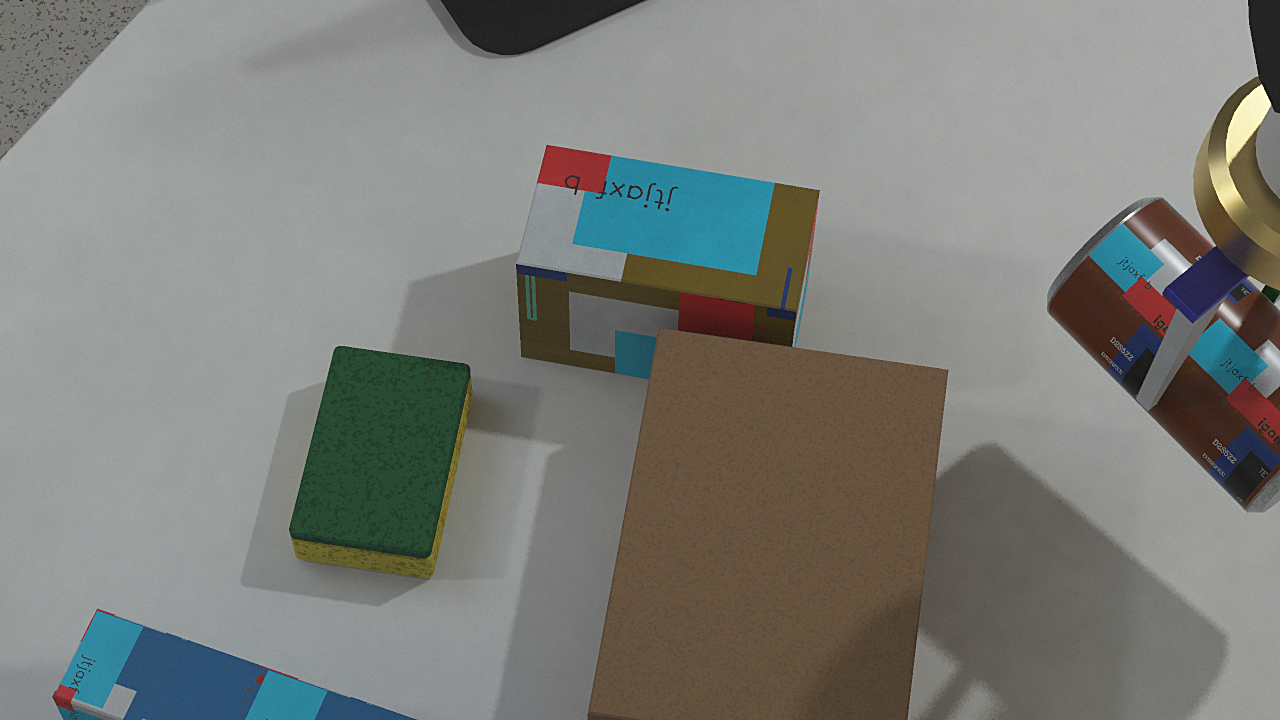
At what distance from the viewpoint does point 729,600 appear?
3.412 ft

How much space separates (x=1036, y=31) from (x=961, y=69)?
0.147ft

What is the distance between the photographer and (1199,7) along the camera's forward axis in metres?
1.278

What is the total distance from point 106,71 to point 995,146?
0.430 metres

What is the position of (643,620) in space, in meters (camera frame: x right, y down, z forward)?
(0.001, 0.104, 1.035)

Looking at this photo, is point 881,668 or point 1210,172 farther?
point 881,668

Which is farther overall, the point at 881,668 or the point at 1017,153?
the point at 1017,153

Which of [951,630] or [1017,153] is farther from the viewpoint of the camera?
[1017,153]

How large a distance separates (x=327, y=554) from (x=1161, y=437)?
0.374m

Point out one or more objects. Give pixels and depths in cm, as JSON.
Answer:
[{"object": "sponge", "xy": [382, 462], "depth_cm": 111.6}]

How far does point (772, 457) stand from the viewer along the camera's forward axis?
1.073m

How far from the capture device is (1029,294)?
3.917 feet

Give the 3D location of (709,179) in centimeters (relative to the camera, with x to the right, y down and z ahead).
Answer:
(3.0, -7.9, 112.6)

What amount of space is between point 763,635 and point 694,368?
0.412 feet

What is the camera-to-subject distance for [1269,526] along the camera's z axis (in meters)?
1.136

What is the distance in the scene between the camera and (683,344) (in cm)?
109.9

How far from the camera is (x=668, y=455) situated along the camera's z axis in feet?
3.519

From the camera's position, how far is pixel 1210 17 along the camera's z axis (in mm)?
1275
